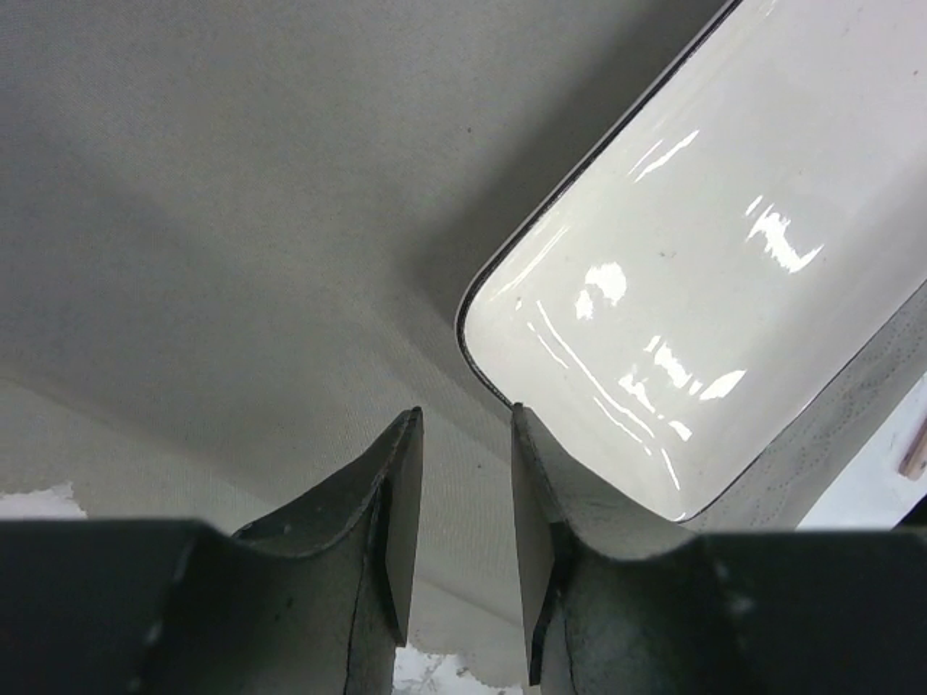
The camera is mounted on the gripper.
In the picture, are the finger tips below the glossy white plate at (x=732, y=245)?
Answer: Yes.
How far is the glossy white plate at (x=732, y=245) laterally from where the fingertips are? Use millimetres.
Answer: I'd say 105 mm to the right.
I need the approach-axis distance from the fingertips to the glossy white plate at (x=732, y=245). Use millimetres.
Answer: 93 mm or so.
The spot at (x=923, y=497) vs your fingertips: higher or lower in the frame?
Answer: The spot at (x=923, y=497) is lower in the frame.
